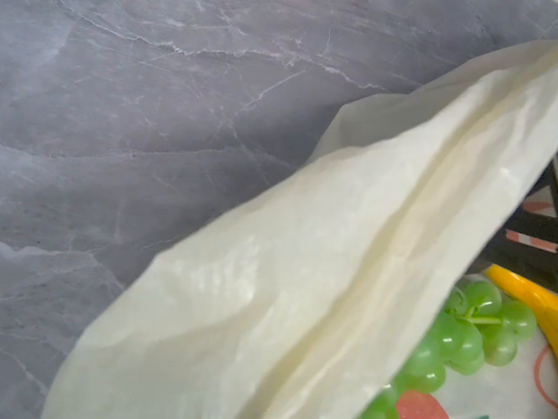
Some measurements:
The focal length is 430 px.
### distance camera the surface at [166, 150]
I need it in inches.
9.9 inches

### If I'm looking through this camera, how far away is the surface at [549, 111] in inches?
4.0 inches

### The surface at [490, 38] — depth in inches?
13.6 inches

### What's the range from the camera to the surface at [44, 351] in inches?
7.7 inches

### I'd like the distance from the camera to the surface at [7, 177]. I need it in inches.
9.1 inches

